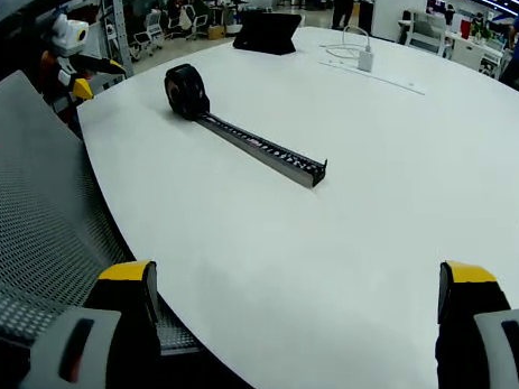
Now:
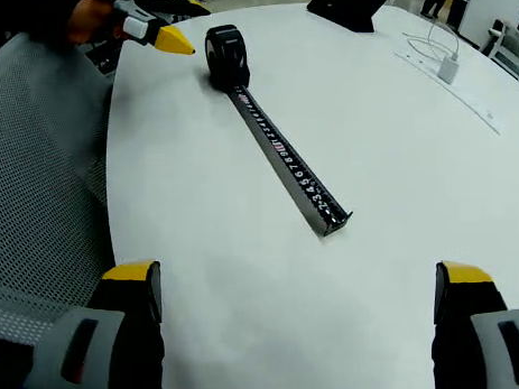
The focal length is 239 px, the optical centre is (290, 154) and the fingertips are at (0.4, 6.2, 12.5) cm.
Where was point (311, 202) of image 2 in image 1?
[293, 167]
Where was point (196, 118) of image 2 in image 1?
[174, 145]
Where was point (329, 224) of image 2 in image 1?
[314, 176]
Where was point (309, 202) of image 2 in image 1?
[292, 168]
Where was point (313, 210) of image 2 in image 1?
[296, 172]
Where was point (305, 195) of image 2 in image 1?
[287, 164]
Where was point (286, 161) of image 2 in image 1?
[263, 149]
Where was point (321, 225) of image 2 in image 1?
[306, 181]
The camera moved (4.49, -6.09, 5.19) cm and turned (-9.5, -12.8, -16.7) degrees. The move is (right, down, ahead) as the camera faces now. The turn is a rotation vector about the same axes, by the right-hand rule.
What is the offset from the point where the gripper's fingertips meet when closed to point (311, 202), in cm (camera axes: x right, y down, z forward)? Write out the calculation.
In image 1: (293, 167)
Lens distortion: small
With the camera's turn undone = (293, 167) rotated by (9.5, 12.8, 16.7) degrees = (349, 136)
Parallax in y = 136 − 202 = -66 px
Pixels from centre = 136 − 154 = -18 px
Depth = (focal length × move down − pixels from centre × move ahead) / parallax = (239 × (-6.09) − (-18) × 5.19) / (-66) = (-1455.51 − (-93.42)) / (-66) = -1362.09 / (-66) = 20.6 cm
Right of the camera = (x − centre x) × depth / focal length = (311 − 290) × 20.6 / 239 = 1.8 cm
Down from the camera = (y − centre y) × depth / focal length = (202 − 154) × 20.6 / 239 = 4.1 cm
From the fingertips = (right, down, depth) − fingertips = (1.8, 4.1, 20.6) − (0.4, 6.2, 12.5) = (1.4, -2.1, 8.1) cm
Between the fingers? no
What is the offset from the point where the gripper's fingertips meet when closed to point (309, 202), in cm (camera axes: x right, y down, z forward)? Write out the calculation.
In image 1: (292, 168)
Lens distortion: small
With the camera's turn undone = (292, 168) rotated by (9.5, 12.8, 16.7) degrees = (347, 136)
Parallax in y = 136 − 202 = -66 px
Pixels from centre = 136 − 154 = -18 px
Depth = (focal length × move down − pixels from centre × move ahead) / parallax = (239 × (-6.09) − (-18) × 5.19) / (-66) = (-1455.51 − (-93.42)) / (-66) = -1362.09 / (-66) = 20.6 cm
Right of the camera = (x − centre x) × depth / focal length = (309 − 290) × 20.6 / 239 = 1.6 cm
Down from the camera = (y − centre y) × depth / focal length = (202 − 154) × 20.6 / 239 = 4.1 cm
From the fingertips = (right, down, depth) − fingertips = (1.6, 4.1, 20.6) − (0.4, 6.2, 12.5) = (1.2, -2.1, 8.1) cm
Between the fingers? no
